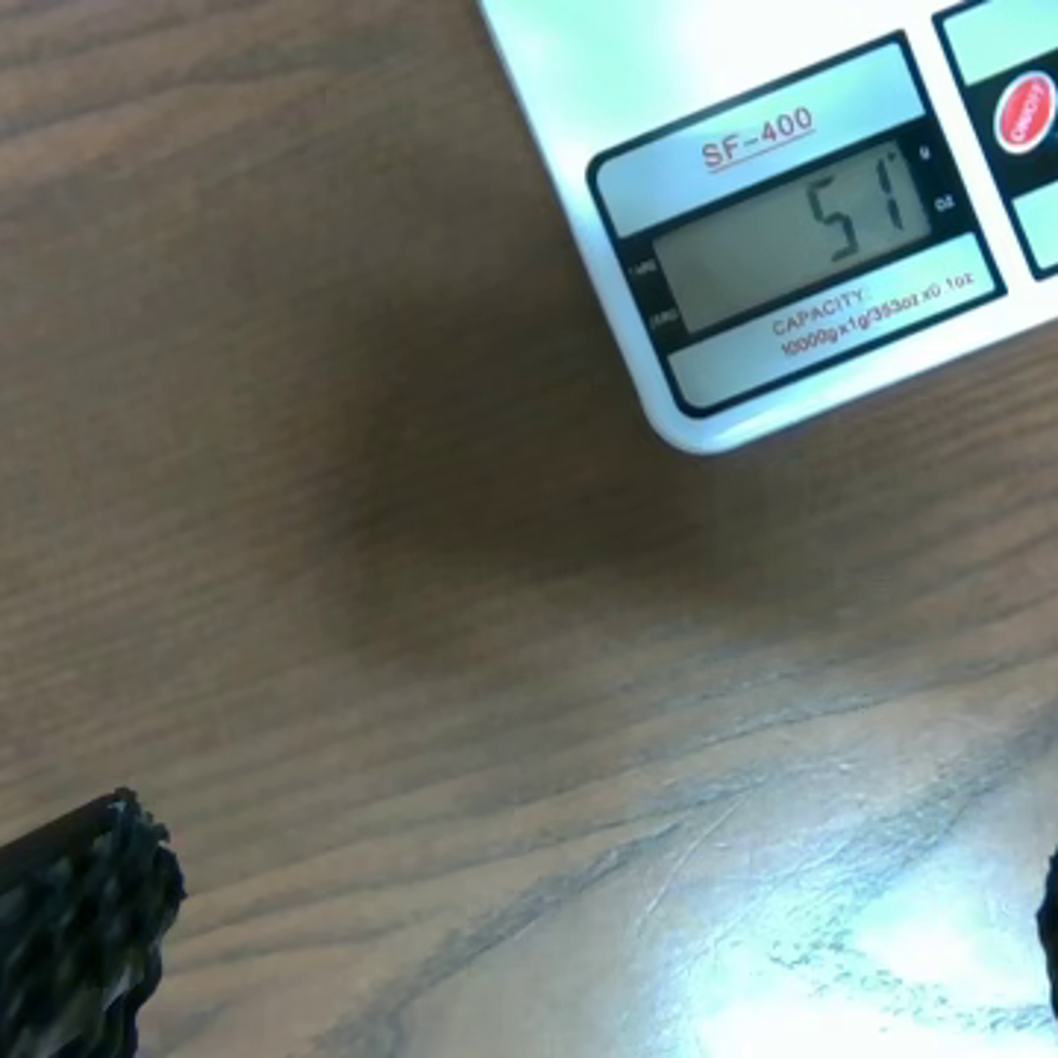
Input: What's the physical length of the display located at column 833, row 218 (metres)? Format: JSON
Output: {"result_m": 0.051}
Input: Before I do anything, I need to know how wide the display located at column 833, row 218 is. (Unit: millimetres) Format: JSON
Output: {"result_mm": 21}
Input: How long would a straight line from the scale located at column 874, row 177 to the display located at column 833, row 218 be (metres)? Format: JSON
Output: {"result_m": 0.011}
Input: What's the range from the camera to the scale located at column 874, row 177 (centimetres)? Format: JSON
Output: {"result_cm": 18.4}
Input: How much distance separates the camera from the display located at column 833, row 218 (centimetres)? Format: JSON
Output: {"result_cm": 18.4}
